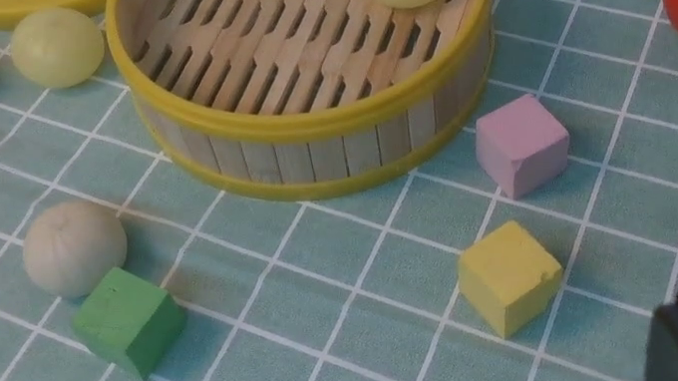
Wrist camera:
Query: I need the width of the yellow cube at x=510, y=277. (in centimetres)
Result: 4.6 cm
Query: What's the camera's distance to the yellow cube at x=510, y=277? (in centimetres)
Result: 41.7 cm
